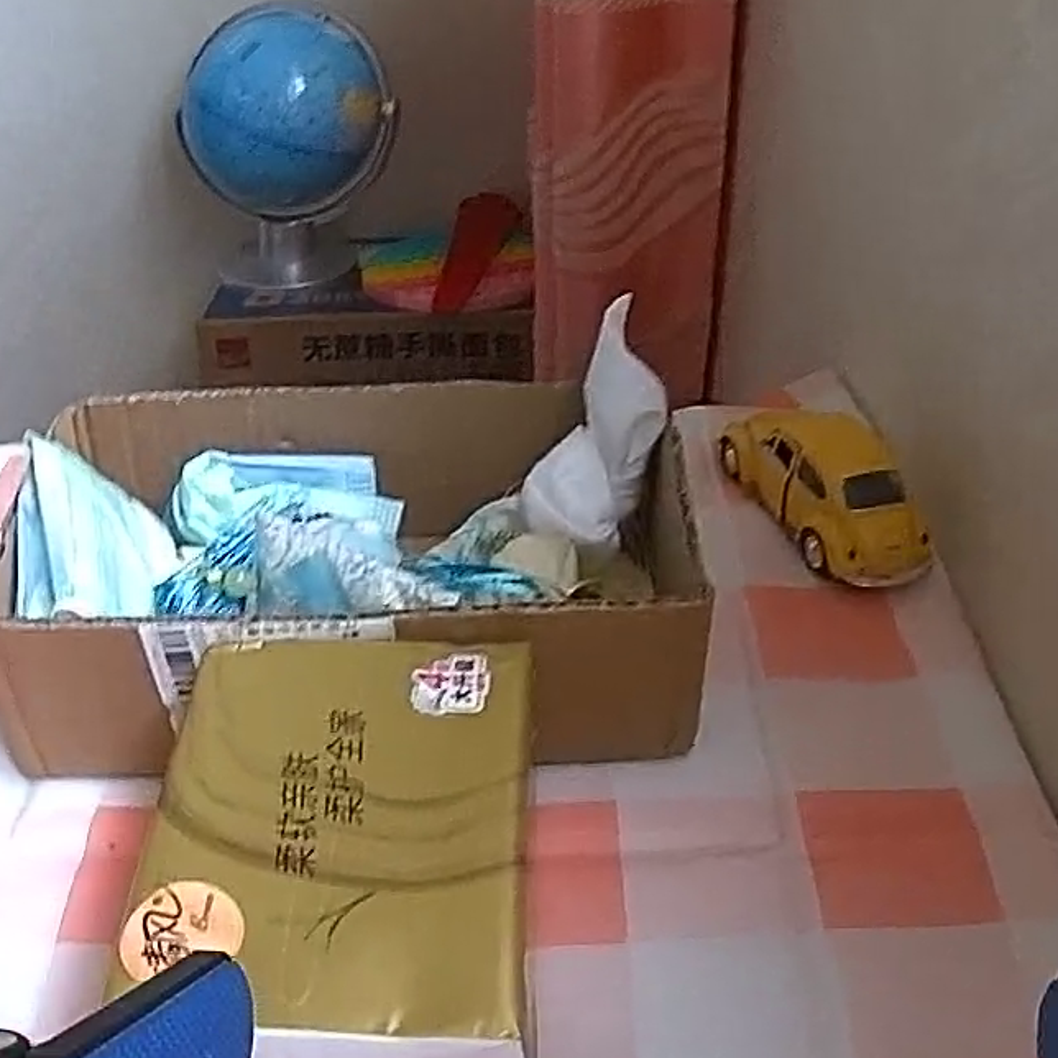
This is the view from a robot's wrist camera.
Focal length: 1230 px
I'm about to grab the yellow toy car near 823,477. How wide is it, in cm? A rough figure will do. I'd put it at 5 cm.
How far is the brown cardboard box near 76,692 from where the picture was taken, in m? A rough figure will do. Close to 0.34 m.
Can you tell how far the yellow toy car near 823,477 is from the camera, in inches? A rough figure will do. Around 18 in.
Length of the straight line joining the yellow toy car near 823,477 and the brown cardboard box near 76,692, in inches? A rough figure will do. Roughly 11 in in a straight line.
